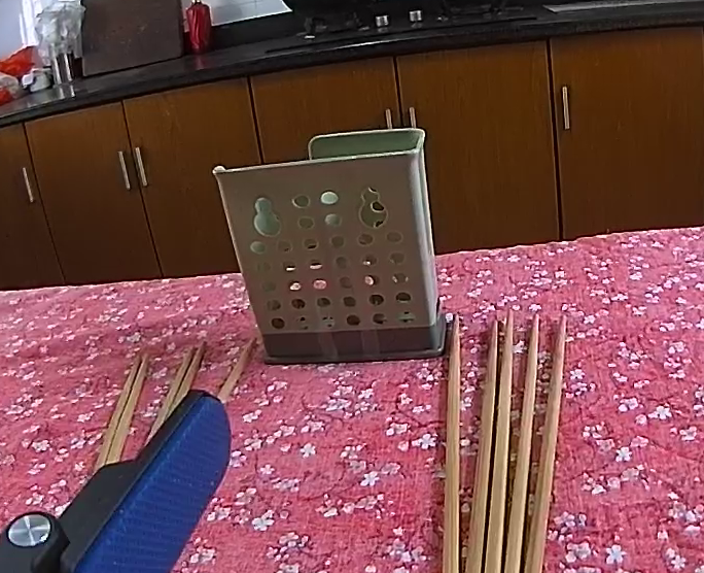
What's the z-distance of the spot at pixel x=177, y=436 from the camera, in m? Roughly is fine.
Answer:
0.11 m.
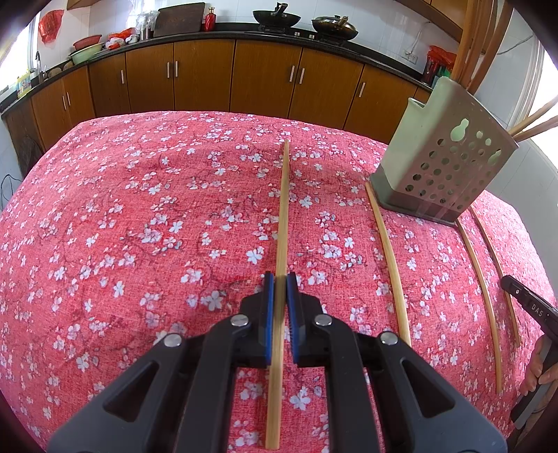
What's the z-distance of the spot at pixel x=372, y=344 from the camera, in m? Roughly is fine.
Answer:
0.06 m.
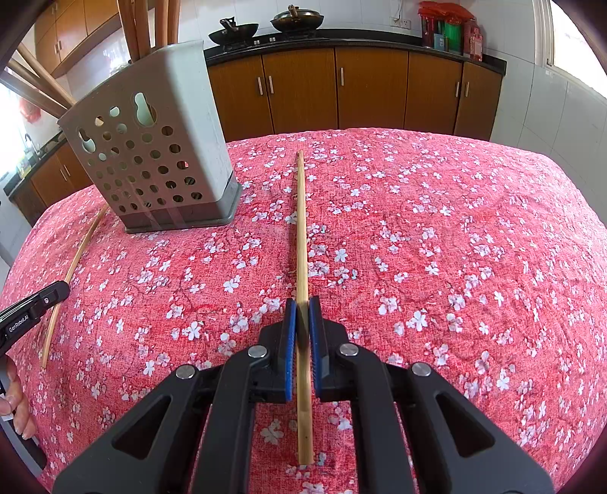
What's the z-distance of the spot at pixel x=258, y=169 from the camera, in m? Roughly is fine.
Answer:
0.23 m.
